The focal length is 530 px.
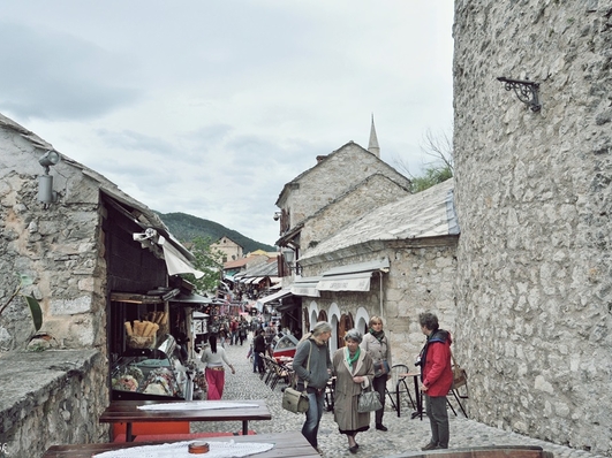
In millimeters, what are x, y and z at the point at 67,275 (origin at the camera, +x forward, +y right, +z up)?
(5033, -2247, -440)

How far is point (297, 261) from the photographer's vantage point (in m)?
19.5

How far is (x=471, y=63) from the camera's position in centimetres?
700

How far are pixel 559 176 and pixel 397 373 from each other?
5310 millimetres

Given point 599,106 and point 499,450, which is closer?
point 499,450

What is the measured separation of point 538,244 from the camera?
530 centimetres

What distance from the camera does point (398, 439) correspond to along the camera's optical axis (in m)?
6.98

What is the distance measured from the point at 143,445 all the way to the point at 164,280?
7.15 metres

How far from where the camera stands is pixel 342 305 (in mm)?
12757

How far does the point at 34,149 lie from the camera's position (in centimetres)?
502

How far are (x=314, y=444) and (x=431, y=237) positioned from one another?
4.32 m

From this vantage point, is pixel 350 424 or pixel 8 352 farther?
pixel 350 424

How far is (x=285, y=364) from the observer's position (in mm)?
12920

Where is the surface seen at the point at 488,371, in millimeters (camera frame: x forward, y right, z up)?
(6598, 2289, -1789)

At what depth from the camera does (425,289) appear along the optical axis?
9.43 meters

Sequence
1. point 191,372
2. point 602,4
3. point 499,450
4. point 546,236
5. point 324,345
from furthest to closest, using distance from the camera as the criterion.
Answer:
point 191,372 → point 324,345 → point 546,236 → point 602,4 → point 499,450

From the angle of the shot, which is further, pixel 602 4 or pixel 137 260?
pixel 137 260

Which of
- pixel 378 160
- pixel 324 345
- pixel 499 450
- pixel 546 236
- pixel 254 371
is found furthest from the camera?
pixel 378 160

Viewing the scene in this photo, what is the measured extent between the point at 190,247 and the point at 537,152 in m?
28.4

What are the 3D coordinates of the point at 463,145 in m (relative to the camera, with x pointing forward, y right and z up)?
(7.52, 2.26, 1.19)

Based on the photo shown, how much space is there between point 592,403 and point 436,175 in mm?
26345

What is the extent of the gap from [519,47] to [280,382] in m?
10.6

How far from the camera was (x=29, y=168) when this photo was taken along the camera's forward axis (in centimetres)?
502
